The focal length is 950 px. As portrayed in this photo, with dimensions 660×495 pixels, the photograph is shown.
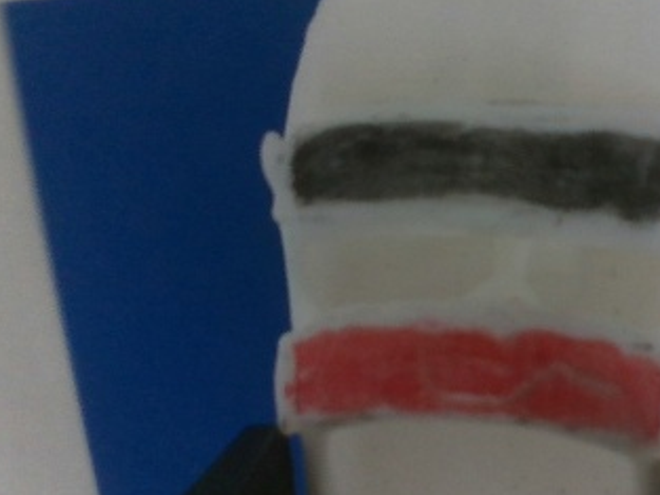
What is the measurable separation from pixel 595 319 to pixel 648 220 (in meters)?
0.015

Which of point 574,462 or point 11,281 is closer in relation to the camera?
point 574,462

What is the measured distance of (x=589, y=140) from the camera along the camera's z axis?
0.121 m

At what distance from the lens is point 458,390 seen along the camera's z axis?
129 millimetres

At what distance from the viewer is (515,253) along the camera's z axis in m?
0.126

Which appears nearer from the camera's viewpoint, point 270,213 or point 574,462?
point 574,462

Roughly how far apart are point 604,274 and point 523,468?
1.11 inches

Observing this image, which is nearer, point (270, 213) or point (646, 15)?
point (646, 15)

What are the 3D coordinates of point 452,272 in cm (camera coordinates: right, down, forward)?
(1.7, 0.3, 13.0)

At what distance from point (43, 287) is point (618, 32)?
12.3 centimetres

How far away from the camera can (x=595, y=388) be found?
0.125 meters

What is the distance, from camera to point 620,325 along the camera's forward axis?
0.124 meters

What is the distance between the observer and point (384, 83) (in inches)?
5.25

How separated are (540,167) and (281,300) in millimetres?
79

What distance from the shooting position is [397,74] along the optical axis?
0.133 meters

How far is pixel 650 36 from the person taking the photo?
127mm

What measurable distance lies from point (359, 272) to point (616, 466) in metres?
0.045

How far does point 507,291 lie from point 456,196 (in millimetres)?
15

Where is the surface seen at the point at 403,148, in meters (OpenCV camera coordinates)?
(0.010, -0.014, 0.131)

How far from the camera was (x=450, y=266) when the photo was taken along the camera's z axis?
130mm

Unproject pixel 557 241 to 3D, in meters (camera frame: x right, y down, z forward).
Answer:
(0.030, -0.001, 0.124)
